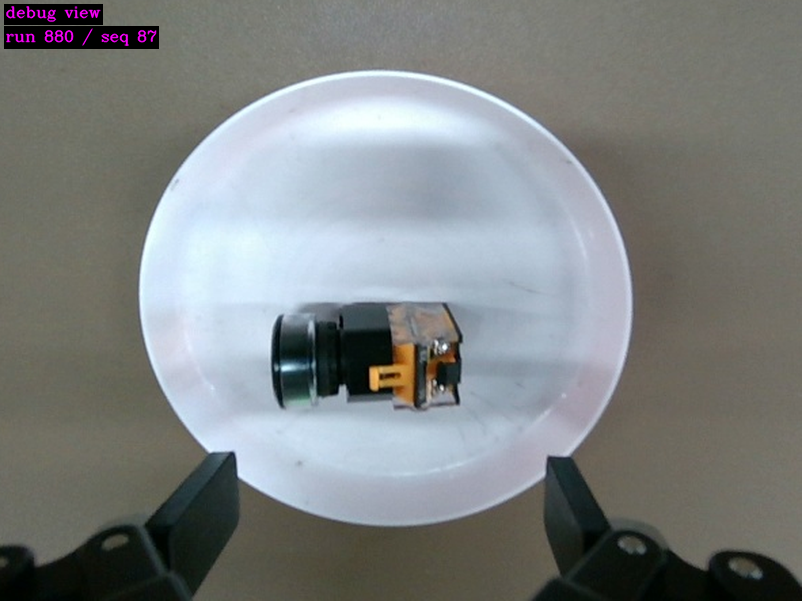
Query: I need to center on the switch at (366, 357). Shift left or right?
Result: Left, no doubt.
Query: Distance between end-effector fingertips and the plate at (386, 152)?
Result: I estimate 11.1 centimetres.
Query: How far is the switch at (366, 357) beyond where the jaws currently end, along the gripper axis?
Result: 2.7 centimetres.
